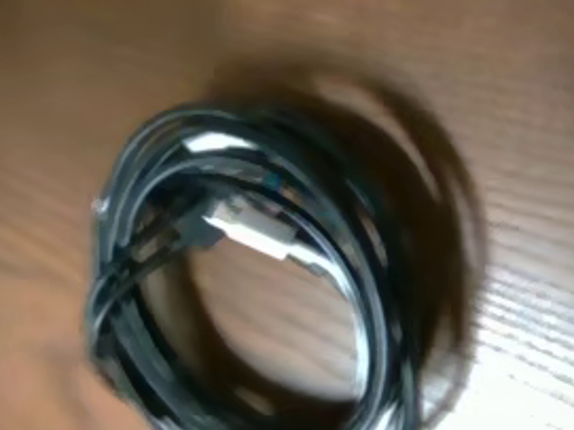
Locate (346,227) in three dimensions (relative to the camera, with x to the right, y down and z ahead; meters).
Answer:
(0.017, 0.004, 0.191)

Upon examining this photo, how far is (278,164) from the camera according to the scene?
0.652 feet

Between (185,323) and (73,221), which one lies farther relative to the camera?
(73,221)

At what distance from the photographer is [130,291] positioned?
0.243 m

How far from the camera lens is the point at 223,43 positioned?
238 millimetres

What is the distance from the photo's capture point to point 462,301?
7.76 inches

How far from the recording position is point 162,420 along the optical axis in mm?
245

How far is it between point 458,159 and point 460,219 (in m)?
0.017

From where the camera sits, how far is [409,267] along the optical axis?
201mm

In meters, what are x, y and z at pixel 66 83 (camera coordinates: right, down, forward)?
(-0.087, -0.052, 0.284)

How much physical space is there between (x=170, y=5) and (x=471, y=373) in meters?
0.162

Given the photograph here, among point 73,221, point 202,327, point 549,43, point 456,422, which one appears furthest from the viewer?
point 73,221

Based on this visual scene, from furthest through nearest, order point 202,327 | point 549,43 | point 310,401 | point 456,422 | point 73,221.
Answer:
point 73,221, point 202,327, point 310,401, point 456,422, point 549,43

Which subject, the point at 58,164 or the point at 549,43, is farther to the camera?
the point at 58,164

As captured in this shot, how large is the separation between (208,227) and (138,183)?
27 millimetres

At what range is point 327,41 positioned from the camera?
0.215 meters

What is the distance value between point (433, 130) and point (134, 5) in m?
0.126

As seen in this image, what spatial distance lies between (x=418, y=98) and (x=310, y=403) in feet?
0.353

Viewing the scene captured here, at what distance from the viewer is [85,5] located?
0.898ft

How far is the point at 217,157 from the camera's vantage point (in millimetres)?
210

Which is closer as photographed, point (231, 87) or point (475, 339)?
point (475, 339)

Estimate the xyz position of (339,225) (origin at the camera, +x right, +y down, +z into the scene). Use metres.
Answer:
(0.015, 0.003, 0.192)
